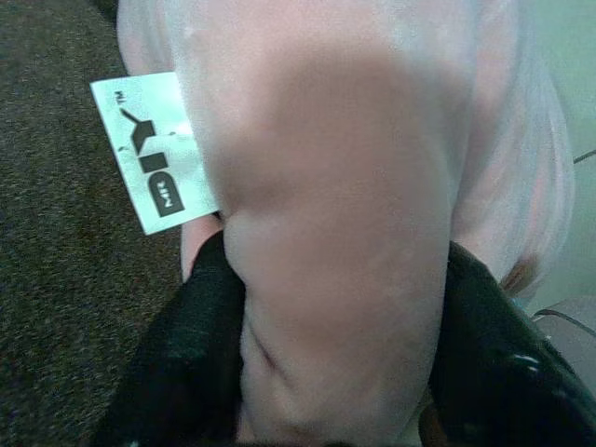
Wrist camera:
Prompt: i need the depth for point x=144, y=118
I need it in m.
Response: 0.088 m.

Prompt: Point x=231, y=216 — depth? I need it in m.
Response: 0.068 m.

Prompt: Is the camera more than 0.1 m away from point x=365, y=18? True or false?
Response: False.

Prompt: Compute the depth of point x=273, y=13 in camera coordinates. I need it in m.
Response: 0.061 m.

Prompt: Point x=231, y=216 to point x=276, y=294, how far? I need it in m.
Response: 0.017 m.

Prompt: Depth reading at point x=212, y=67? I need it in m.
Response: 0.064 m.

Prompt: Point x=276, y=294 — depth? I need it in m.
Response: 0.062 m.

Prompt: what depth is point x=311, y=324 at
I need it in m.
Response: 0.061 m.

